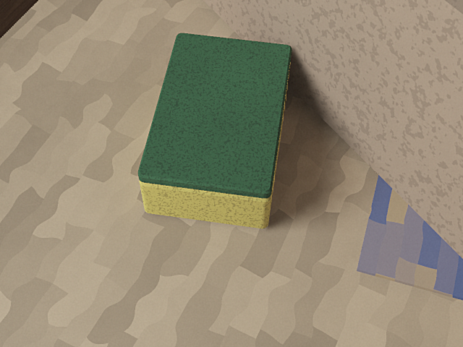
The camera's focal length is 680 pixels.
- the sponge at pixel [217, 131] distance from viewpoint: 33 centimetres
- direct distance point [317, 103]–point [141, 121]: 10 centimetres
- point [317, 103] distance from viewpoint: 37 centimetres
- point [108, 118] observed depth: 38 centimetres
